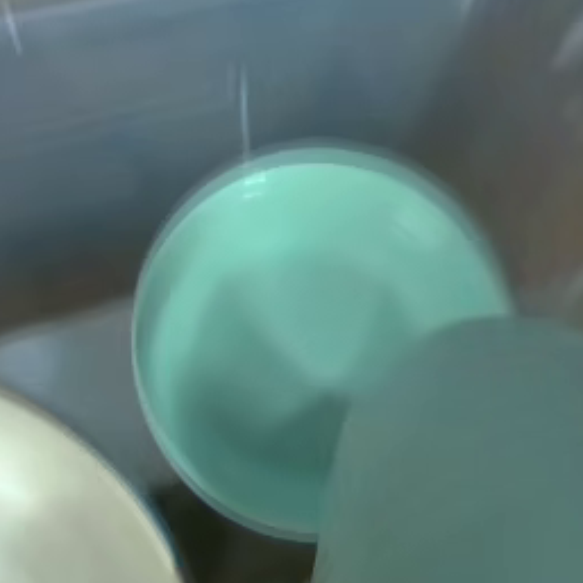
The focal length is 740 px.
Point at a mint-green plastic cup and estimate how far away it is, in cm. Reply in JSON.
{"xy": [323, 259], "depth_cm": 28.1}
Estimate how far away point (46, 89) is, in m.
0.191
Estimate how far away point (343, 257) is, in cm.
28.2
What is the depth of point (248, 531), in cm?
28.4
